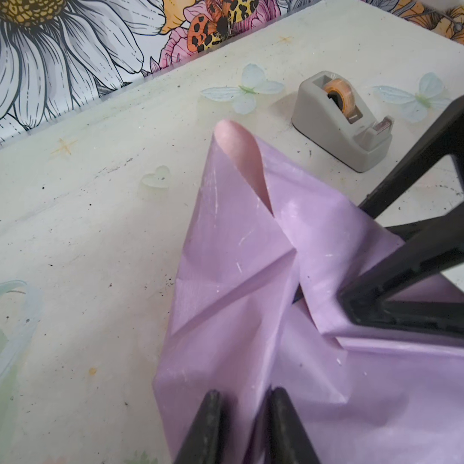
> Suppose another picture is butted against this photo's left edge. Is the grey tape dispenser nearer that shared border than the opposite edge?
No
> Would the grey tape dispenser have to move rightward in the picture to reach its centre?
No
